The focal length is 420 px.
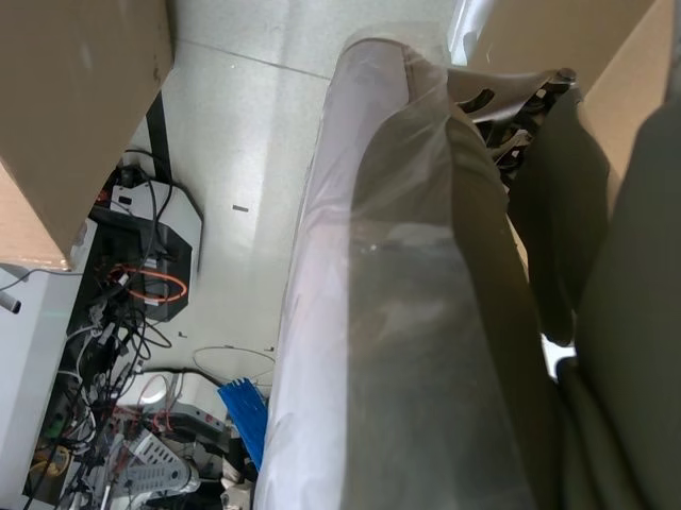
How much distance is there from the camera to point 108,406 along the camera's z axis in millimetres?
955
